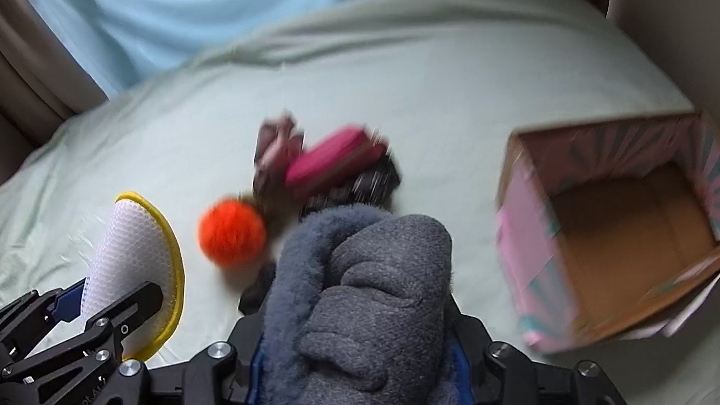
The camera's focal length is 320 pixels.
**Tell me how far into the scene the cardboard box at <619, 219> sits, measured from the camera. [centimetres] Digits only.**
23.2

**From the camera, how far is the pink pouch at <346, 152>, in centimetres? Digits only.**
29.5

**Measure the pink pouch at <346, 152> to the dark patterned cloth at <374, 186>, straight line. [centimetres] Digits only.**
4.2

